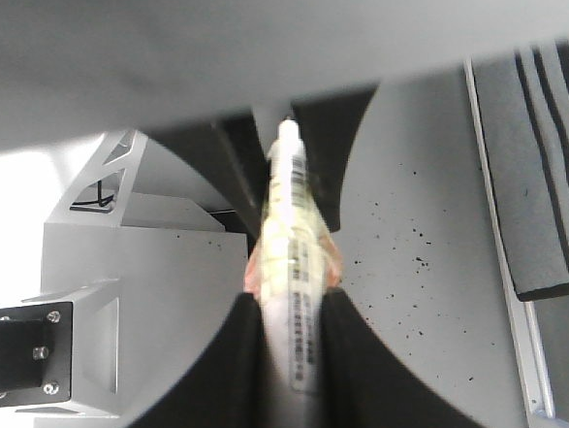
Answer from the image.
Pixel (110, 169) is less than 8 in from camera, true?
nope
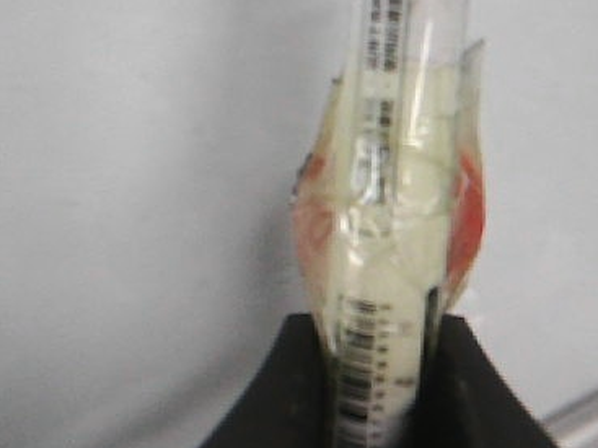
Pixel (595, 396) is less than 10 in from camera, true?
yep
